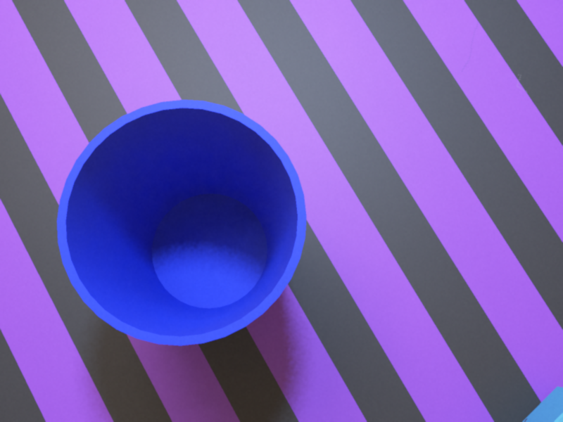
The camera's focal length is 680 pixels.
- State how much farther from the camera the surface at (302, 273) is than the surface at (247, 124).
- The difference in camera distance, the surface at (302, 273) minus the surface at (247, 124), is 0.080 meters.
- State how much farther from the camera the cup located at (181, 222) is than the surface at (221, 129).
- The difference in camera distance, the cup located at (181, 222) minus the surface at (221, 129), is 0.067 meters.
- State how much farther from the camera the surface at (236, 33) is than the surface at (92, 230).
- The difference in camera distance, the surface at (236, 33) minus the surface at (92, 230), is 0.087 meters.
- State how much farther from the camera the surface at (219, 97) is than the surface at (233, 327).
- The difference in camera distance, the surface at (219, 97) minus the surface at (233, 327), is 0.109 meters.
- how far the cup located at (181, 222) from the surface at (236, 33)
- As the crow flies, the cup located at (181, 222) to the surface at (236, 33) is 0.101 meters.
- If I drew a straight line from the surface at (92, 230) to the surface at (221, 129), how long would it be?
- distance from the surface at (92, 230) to the surface at (221, 129) is roughly 0.062 meters
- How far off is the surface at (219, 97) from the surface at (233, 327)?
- Measured point to point, the surface at (233, 327) and the surface at (219, 97) are 0.146 meters apart.
